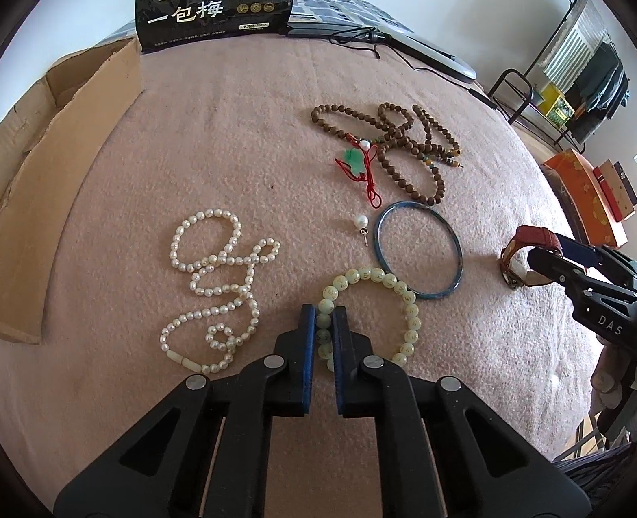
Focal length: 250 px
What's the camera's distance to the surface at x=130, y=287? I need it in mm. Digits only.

105

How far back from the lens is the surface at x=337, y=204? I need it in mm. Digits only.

151

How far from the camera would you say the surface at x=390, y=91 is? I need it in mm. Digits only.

237

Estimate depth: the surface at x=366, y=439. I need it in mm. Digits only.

102

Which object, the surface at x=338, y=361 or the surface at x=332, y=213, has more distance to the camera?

surface at x=332, y=213

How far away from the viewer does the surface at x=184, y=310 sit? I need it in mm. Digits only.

109

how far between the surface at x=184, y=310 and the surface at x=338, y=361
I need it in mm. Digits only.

78

